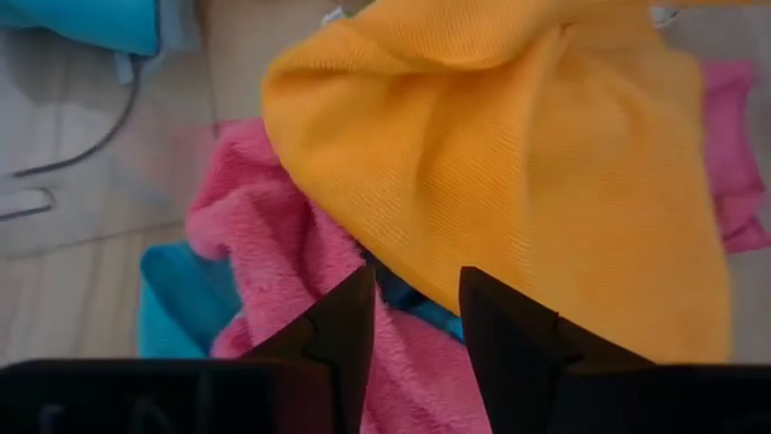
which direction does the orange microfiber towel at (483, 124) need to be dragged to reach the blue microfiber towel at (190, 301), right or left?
left
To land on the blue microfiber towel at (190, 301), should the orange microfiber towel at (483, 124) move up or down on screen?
down
